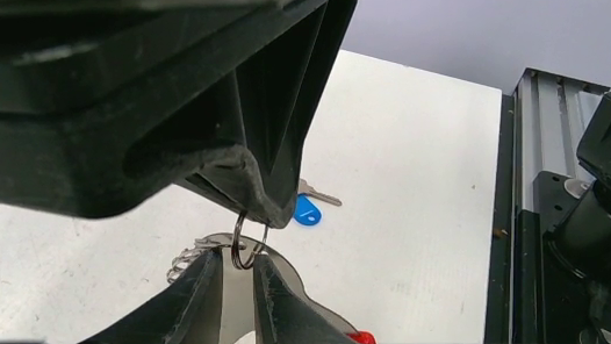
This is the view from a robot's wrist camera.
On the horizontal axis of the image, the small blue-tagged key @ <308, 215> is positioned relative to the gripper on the right.
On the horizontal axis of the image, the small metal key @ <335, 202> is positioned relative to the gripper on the right.
